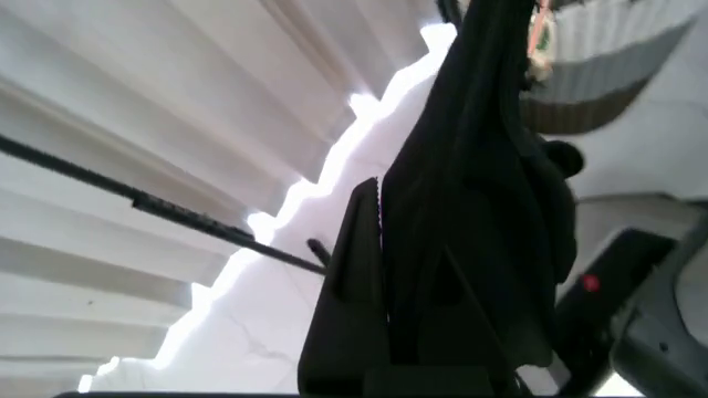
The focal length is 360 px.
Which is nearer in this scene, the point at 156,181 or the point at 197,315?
the point at 156,181

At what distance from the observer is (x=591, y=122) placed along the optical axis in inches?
38.28

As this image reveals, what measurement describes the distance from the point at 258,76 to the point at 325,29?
0.245 meters

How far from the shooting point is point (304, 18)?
1.011 metres

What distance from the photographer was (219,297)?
1411 mm

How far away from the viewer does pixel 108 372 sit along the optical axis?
1.521 meters

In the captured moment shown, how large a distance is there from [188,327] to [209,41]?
3.534 ft

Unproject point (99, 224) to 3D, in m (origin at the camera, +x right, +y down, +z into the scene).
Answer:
(-0.720, 0.072, 1.020)

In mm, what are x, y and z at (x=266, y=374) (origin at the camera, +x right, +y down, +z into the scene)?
(-290, 594, 1218)

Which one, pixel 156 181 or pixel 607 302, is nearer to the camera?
pixel 607 302

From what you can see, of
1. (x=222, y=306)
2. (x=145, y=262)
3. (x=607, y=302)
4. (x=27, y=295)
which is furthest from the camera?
(x=222, y=306)

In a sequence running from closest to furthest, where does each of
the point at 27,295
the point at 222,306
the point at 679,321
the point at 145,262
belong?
the point at 679,321
the point at 27,295
the point at 145,262
the point at 222,306

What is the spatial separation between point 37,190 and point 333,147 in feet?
2.876

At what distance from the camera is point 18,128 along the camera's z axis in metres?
0.799

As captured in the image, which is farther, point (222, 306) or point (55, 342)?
point (222, 306)

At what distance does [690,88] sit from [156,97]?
1.415 meters

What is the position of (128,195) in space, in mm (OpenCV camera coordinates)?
(-370, -8, 595)

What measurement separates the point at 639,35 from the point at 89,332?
1.690 metres

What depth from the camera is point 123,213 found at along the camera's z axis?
3.423ft

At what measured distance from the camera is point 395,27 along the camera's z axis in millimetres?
1172

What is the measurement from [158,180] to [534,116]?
1.107 meters

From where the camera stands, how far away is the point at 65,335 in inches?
44.20

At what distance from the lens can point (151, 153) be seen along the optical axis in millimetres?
1002
